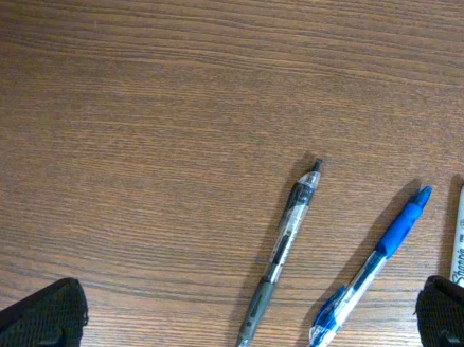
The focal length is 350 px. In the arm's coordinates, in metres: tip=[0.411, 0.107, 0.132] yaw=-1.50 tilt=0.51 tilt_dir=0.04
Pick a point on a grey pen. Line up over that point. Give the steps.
Grey pen: at (304, 187)
Spot straight below the gripper: (251, 234)
Error right in the picture ≈ 0.034 m
Error up in the picture ≈ 0.032 m
Picture right, in the arm's axes = (cos(yaw), sin(yaw)) = (cos(-1.50), sin(-1.50)) = (0.071, -0.997)
Picture up, in the arm's axes = (-sin(yaw), cos(yaw)) = (0.997, 0.071)
Move = error right × picture right + error up × picture up = 0.034 × (0.071, -0.997) + 0.032 × (0.997, 0.071) = (0.034, -0.032) m
New position = tip + move = (0.411, 0.107) + (0.034, -0.032) = (0.445, 0.075) m
Distance to move = √(0.034² + (-0.032)²) = 0.047 m
Lined up already (within 0.02 m)? 0.047 ≥ 0.02, so no
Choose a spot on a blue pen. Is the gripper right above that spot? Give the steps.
Blue pen: at (339, 305)
Spot straight below the gripper: (251, 234)
Error right in the picture ≈ 0.059 m
Error up in the picture ≈ -0.046 m
Picture right, in the arm's axes = (cos(yaw), sin(yaw)) = (cos(-1.50), sin(-1.50)) = (0.071, -0.997)
Picture up, in the arm's axes = (-sin(yaw), cos(yaw)) = (0.997, 0.071)
Move = error right × picture right + error up × picture up = 0.059 × (0.071, -0.997) + (-0.046) × (0.997, 0.071) = (-0.042, -0.062) m
New position = tip + move = (0.411, 0.107) + (-0.042, -0.062) = (0.369, 0.045) m
Distance to move = √((-0.042)² + (-0.062)²) = 0.075 m
Lined up (within 0.02 m)? 0.075 ≥ 0.02, so no
